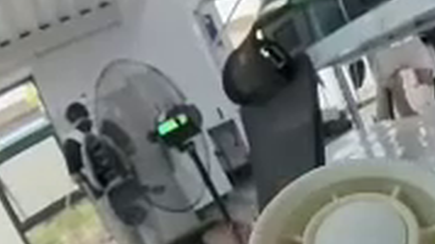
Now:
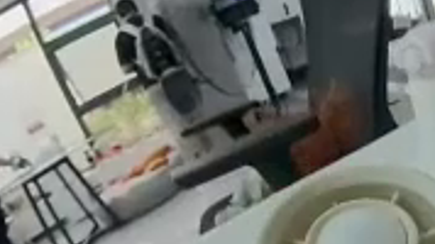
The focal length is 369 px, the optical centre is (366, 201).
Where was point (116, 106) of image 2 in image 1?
[58, 220]
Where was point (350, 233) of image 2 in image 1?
moved
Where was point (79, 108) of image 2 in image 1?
[22, 224]
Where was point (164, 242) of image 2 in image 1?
out of view
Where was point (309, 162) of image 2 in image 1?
out of view
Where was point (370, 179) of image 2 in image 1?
moved
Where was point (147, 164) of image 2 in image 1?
out of view
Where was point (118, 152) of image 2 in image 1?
out of view
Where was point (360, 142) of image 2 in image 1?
out of view
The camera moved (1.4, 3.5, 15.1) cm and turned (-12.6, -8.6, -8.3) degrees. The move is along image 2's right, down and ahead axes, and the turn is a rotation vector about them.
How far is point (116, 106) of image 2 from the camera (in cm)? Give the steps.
Same point in image 1: (58, 220)
Lens distortion: too large to triangulate
Estimated depth ~ 360.9 cm
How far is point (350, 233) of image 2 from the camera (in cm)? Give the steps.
Same point in image 1: it moved, so can't triangulate
Estimated depth ~ 10.3 cm
